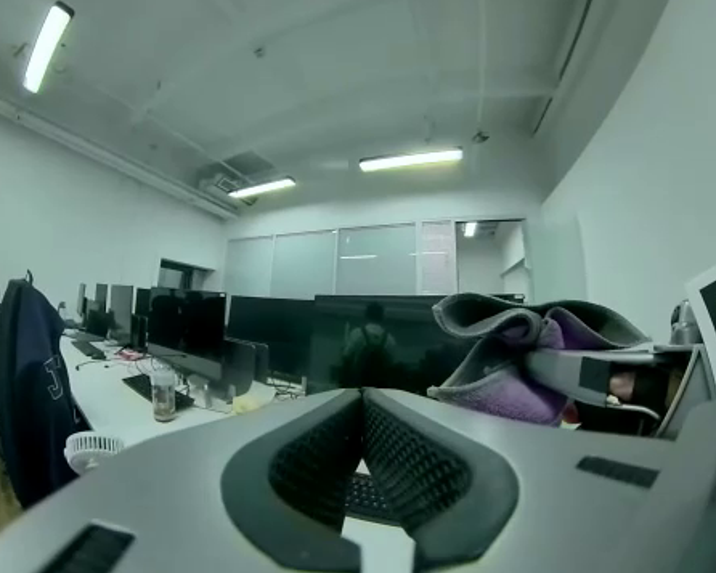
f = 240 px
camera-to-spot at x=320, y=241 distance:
4.01 metres
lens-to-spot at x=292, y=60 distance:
2.01 metres
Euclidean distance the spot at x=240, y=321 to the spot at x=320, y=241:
2.79 metres
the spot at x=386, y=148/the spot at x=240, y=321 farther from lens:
The spot at x=386, y=148
